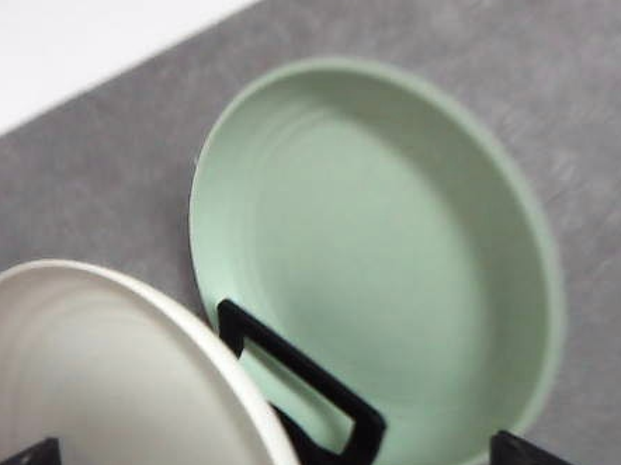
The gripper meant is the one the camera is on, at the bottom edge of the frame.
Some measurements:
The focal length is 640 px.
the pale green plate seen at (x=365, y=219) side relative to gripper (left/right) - right
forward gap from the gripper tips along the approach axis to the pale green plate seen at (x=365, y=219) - 0.199 m
